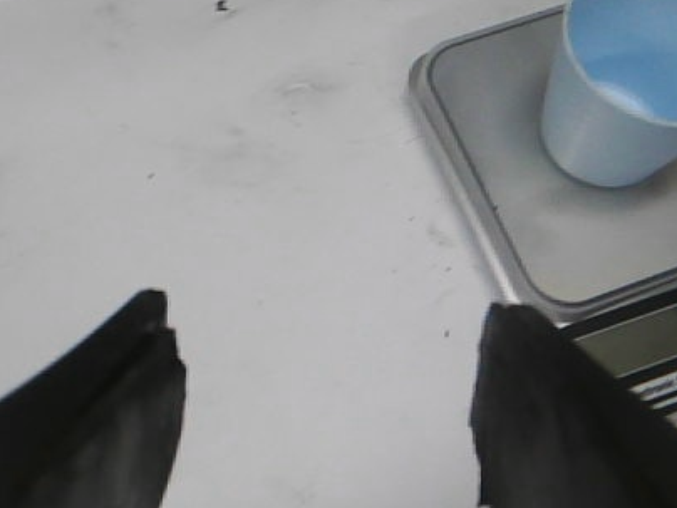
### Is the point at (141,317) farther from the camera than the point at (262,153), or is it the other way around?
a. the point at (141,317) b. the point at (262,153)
b. the point at (262,153)

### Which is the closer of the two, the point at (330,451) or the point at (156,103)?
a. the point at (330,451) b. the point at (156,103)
a. the point at (330,451)

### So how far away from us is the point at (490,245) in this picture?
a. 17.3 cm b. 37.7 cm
b. 37.7 cm

